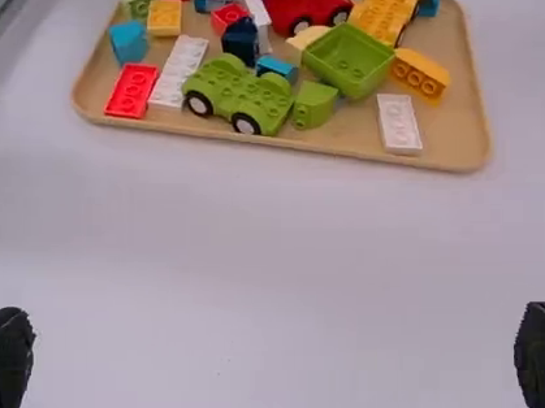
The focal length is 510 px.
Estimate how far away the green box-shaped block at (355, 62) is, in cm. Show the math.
True span ~ 7.3 cm
Opposite edges: (320, 38), (381, 81)
Span in the image = sqrt((381 - 320)**2 + (81 - 38)**2) = 75 px
Depth = focal length * true span / span in the image = 510 * 7.3 / 75 = 49.6 cm
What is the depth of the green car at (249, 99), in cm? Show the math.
True span ~ 9.2 cm
Opposite edges: (192, 75), (287, 116)
Span in the image = sqrt((287 - 192)**2 + (116 - 75)**2) = 103 px
Depth = focal length * true span / span in the image = 510 * 9.2 / 103 = 45.6 cm
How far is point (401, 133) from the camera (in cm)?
45.4
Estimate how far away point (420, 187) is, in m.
0.433
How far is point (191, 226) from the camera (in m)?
0.394
